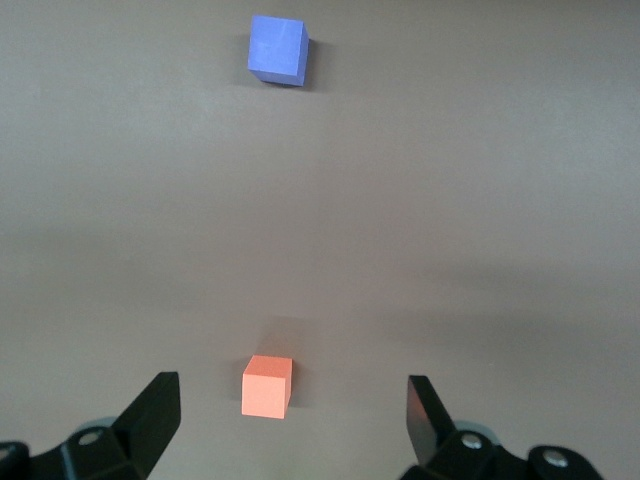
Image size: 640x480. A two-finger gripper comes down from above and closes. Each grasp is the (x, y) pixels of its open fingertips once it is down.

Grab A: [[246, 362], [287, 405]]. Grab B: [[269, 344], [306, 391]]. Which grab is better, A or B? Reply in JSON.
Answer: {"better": "A", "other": "slips"}

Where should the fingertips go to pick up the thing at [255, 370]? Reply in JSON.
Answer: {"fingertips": [[241, 382], [295, 387]]}

